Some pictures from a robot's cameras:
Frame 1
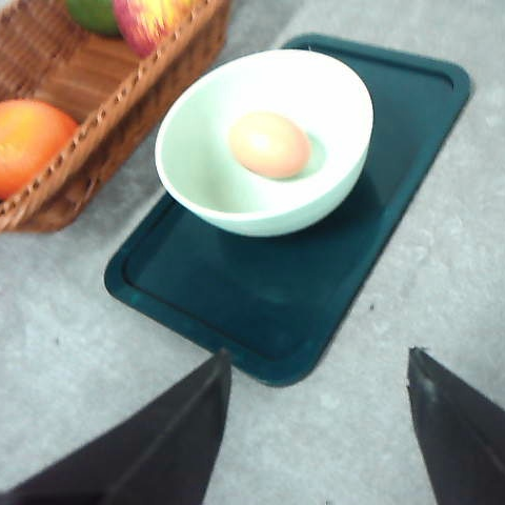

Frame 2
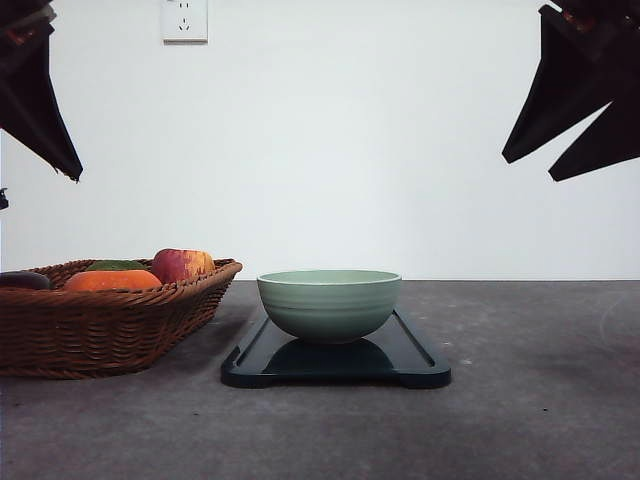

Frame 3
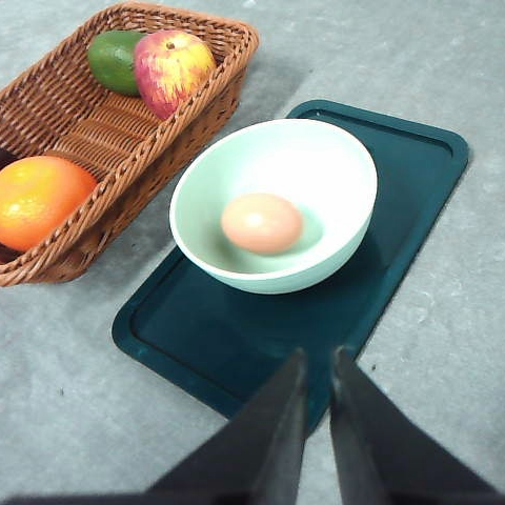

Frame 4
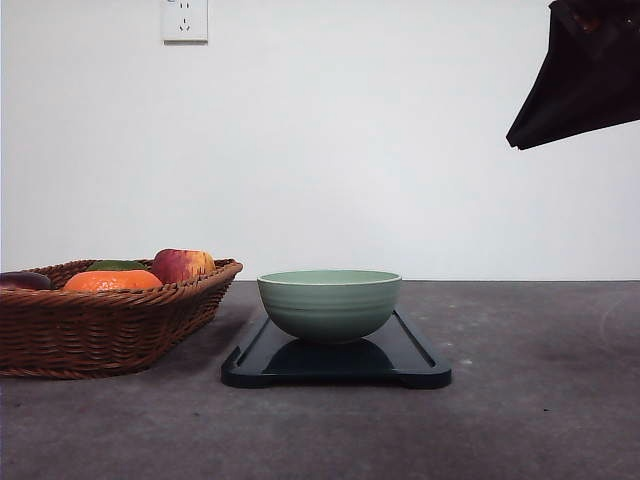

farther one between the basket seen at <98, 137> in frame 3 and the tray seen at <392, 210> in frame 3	the basket
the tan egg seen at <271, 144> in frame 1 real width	0.056 m
